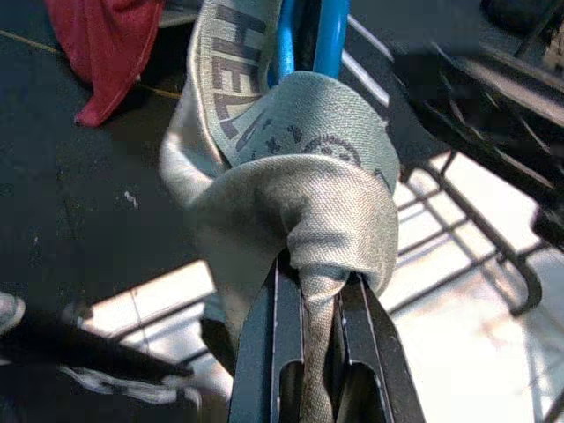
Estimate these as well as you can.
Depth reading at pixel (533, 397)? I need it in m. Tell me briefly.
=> Pixel (533, 397) sits about 0.780 meters away.
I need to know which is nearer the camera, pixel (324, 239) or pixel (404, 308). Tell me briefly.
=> Closer: pixel (324, 239)
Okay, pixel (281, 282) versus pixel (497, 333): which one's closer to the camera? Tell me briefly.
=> Pretty sure it's pixel (281, 282).
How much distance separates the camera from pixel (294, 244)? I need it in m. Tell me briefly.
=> Around 0.081 meters.
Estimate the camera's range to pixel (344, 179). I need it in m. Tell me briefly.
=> Estimated at 0.083 meters.
